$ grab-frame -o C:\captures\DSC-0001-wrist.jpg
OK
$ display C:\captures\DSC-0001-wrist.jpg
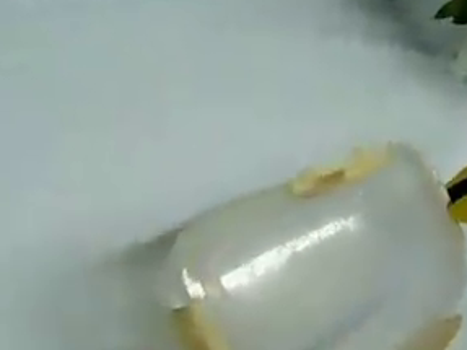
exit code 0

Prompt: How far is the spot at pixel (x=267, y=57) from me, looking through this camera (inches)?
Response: 10.8

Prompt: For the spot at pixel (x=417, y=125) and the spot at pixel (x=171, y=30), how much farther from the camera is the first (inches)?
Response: 3.6

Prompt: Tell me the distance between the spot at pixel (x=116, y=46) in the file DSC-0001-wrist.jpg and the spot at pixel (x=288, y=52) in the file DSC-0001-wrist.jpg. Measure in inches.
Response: 5.7

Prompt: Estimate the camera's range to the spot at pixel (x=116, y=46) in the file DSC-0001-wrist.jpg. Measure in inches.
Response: 8.7

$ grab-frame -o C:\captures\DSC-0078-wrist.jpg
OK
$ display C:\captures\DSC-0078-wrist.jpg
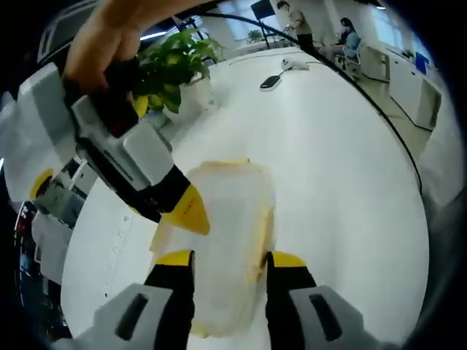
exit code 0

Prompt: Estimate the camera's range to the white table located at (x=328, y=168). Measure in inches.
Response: 7.9

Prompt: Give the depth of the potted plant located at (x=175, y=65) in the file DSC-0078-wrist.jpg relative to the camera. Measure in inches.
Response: 12.3

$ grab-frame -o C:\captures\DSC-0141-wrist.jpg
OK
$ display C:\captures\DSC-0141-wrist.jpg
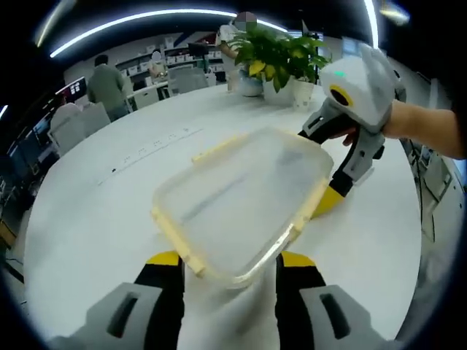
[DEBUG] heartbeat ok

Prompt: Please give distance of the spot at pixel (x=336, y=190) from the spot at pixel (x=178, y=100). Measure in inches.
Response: 31.7

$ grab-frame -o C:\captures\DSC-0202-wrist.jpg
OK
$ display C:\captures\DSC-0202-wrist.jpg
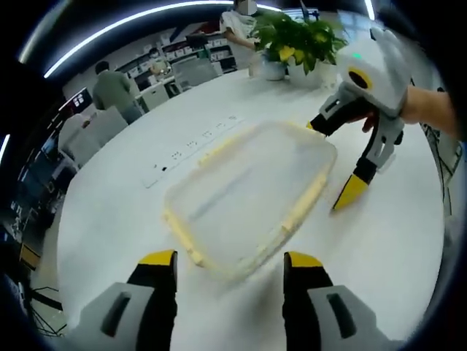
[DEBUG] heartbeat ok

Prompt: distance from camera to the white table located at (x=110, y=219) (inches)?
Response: 9.5

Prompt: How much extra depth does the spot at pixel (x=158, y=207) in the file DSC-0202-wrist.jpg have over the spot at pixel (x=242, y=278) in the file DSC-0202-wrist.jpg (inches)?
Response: 3.6

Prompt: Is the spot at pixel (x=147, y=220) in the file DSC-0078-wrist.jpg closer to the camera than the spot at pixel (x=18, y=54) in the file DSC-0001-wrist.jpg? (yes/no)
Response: no

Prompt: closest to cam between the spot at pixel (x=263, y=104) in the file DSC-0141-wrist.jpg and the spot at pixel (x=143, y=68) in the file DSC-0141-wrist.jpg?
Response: spot at pixel (x=263, y=104) in the file DSC-0141-wrist.jpg

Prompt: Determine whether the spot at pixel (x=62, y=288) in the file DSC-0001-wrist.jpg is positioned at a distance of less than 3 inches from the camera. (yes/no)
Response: no

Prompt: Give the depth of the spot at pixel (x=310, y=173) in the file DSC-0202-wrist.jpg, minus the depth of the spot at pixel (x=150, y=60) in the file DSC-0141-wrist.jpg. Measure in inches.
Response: -115.8

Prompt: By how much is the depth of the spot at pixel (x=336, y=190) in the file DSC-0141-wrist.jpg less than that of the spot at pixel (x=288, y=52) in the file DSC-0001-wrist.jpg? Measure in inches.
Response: 5.7

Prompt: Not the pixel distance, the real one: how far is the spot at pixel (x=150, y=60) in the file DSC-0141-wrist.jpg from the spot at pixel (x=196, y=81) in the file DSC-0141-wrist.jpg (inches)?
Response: 118.9

